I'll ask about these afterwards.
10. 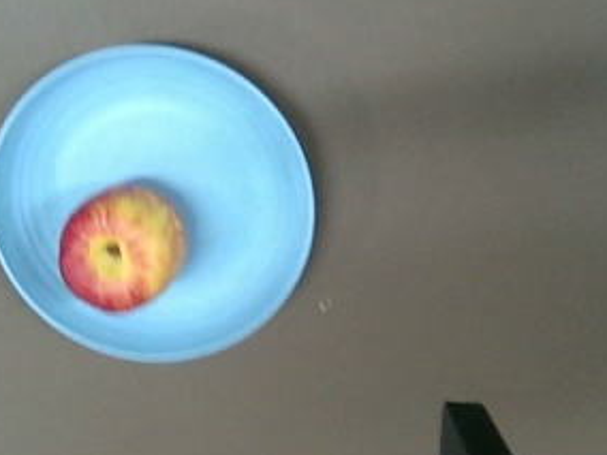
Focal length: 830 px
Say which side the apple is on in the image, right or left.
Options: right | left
left
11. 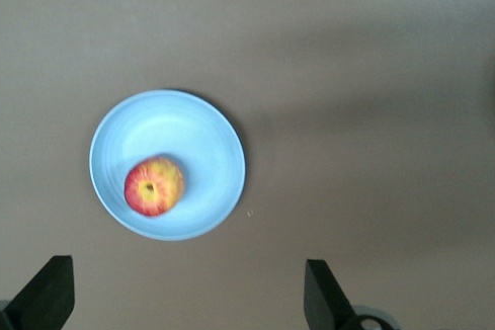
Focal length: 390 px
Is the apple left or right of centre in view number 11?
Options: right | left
left
